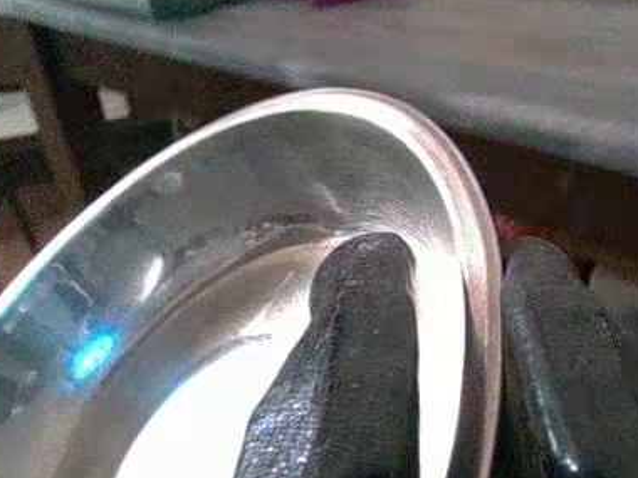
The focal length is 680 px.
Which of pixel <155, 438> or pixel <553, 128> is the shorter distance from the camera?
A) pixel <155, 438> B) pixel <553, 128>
A)
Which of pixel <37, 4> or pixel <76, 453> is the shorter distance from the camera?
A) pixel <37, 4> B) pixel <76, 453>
B)
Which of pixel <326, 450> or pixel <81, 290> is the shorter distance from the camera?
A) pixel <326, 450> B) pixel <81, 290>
A)
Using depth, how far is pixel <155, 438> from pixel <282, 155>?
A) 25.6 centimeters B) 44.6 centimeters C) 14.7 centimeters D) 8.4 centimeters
D)
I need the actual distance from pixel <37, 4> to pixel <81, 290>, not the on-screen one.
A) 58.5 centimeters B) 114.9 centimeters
A)
